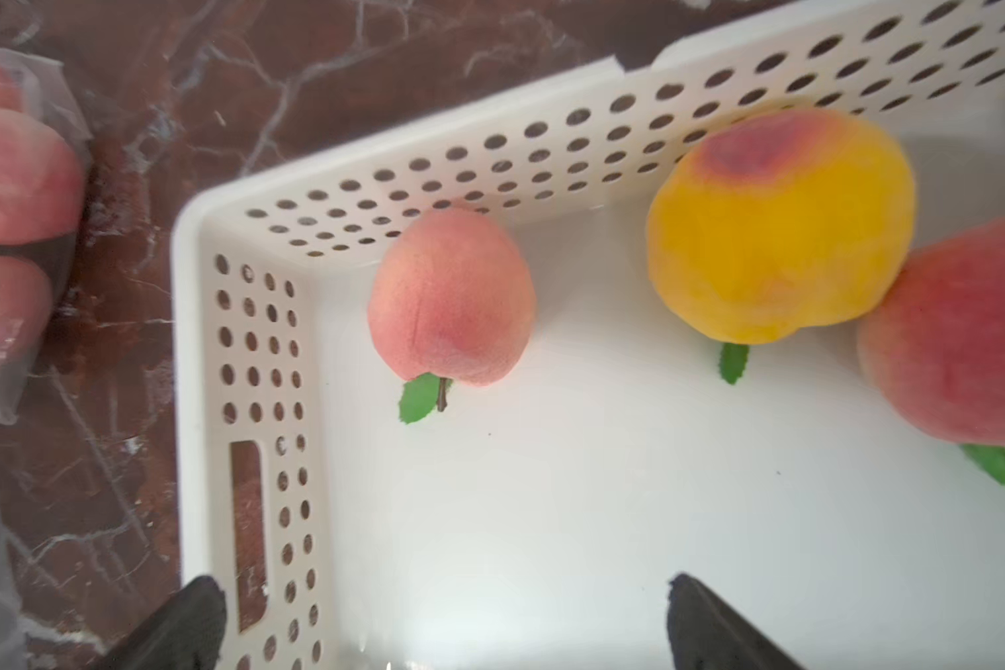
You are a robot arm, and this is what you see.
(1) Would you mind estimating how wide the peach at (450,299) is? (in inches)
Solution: roughly 2.6 in
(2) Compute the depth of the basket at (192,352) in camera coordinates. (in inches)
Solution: roughly 6.9 in
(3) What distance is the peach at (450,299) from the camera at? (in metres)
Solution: roughly 0.166 m
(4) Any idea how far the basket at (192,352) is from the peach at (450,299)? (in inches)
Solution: roughly 4.0 in
